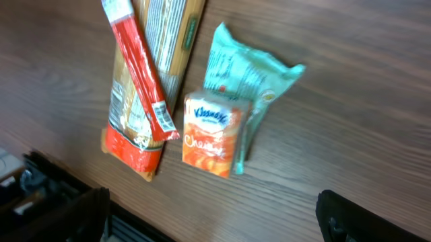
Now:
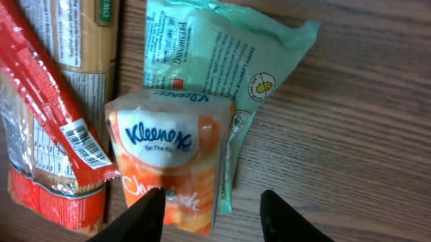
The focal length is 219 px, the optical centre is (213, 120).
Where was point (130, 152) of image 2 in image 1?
[193, 122]
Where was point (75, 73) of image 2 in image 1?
[164, 74]
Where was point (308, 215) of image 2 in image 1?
[293, 185]
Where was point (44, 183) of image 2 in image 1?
[129, 137]
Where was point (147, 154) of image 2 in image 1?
[202, 124]
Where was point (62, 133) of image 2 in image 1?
[152, 107]
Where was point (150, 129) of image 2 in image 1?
[206, 110]
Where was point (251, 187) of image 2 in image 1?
[258, 160]
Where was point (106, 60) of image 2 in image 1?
[181, 69]
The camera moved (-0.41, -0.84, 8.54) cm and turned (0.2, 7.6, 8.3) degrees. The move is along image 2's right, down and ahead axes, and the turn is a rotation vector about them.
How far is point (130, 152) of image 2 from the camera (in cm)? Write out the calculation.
In image 1: (193, 122)
Lens distortion: small
Corrected for the turn = (193, 122) rotated by (-0.2, -7.6, -8.3) degrees = (164, 128)
Disparity in x = 164 - 130 = 34 px
Pixels from centre = 164 - 213 = -49 px
Depth = (focal length · move right - pixels from centre · move ahead) / disparity = (219 · (-0.41) - (-49) · 8.54) / 34 = (-89.79 - (-418.46)) / 34 = 328.67 / 34 = 9.7 cm
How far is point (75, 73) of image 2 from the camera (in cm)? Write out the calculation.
In image 1: (164, 74)
Lens distortion: small
Corrected for the turn = (164, 74) rotated by (-0.2, -7.6, -8.3) degrees = (126, 83)
Disparity in x = 126 - 75 = 51 px
Pixels from centre = 126 - 213 = -87 px
Depth = (focal length · move right - pixels from centre · move ahead) / disparity = (219 · (-0.41) - (-87) · 8.54) / 51 = (-89.79 - (-742.98)) / 51 = 653.19 / 51 = 12.8 cm
